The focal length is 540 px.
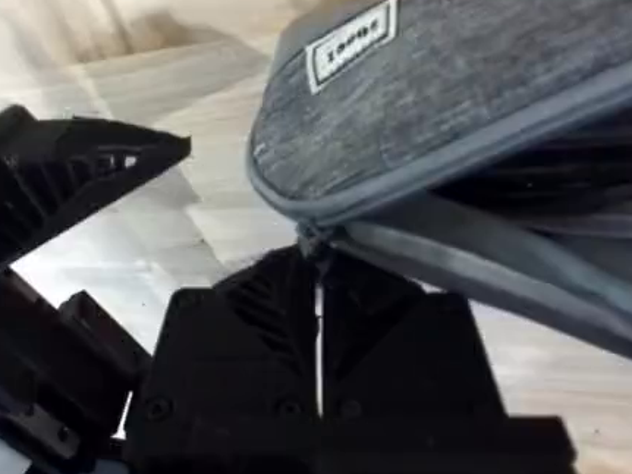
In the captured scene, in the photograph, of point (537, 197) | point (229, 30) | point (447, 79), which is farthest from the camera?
point (229, 30)

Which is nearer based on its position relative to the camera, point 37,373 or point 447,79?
point 447,79

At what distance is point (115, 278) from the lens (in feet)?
1.210

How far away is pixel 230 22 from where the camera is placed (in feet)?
0.747

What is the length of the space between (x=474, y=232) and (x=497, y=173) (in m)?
0.029

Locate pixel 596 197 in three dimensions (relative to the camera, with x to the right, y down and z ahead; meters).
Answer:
(0.098, -0.014, 0.187)

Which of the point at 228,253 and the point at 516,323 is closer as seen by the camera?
the point at 516,323

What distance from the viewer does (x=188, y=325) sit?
0.139m

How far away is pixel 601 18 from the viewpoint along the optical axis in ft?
0.389

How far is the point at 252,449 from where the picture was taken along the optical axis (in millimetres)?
97

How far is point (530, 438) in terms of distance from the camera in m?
0.099

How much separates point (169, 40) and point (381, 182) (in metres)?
0.150

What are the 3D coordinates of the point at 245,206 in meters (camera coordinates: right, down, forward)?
(-0.038, -0.017, 0.292)

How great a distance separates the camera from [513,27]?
0.134 metres

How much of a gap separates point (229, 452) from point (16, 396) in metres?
0.145

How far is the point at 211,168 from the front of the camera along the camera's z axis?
28.2 cm

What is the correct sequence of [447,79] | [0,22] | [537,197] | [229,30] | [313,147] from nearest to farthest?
1. [447,79]
2. [313,147]
3. [537,197]
4. [229,30]
5. [0,22]

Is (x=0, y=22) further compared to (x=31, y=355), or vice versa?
(x=0, y=22)

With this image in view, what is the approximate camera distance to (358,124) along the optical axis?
158 millimetres

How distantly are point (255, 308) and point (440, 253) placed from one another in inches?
2.74

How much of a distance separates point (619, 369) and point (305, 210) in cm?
20.6

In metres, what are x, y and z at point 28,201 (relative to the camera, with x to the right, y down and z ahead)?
(-0.094, -0.012, 0.175)
